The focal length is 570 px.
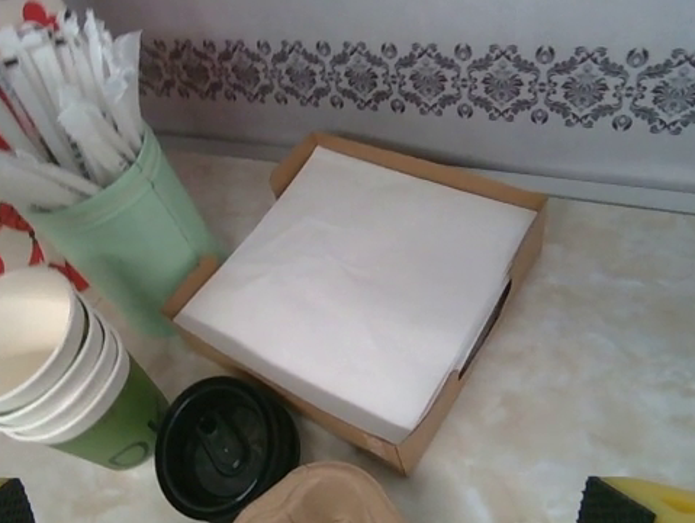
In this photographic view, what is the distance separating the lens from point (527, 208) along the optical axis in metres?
0.42

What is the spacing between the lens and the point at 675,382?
370mm

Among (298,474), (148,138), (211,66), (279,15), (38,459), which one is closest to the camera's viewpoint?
(298,474)

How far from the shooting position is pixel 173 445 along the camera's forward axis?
36.9cm

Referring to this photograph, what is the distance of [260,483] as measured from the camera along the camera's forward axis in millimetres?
331

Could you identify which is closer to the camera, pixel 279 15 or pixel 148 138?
pixel 148 138

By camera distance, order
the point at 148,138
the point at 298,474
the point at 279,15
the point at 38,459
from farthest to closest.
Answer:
the point at 279,15
the point at 38,459
the point at 148,138
the point at 298,474

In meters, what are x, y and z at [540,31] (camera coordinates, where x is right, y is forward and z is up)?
(0.135, 0.420, 0.162)

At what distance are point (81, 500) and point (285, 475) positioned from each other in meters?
0.17

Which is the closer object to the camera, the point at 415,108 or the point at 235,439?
the point at 235,439

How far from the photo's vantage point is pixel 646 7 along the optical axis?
0.39m

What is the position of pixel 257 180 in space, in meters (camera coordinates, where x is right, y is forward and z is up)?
(-0.089, 0.561, 0.079)

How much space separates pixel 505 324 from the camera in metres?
0.42

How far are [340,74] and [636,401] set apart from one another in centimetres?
34.8

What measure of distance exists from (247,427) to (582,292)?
255 millimetres

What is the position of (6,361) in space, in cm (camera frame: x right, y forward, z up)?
(-18.4, 29.1, -5.4)

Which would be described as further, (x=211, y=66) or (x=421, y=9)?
(x=211, y=66)

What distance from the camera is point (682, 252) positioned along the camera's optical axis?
42.5cm

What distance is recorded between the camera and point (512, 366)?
39.7 centimetres

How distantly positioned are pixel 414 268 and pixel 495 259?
5.5 centimetres

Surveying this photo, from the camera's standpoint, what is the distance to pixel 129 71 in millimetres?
332

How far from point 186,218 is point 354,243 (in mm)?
128

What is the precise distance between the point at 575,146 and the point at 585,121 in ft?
0.09
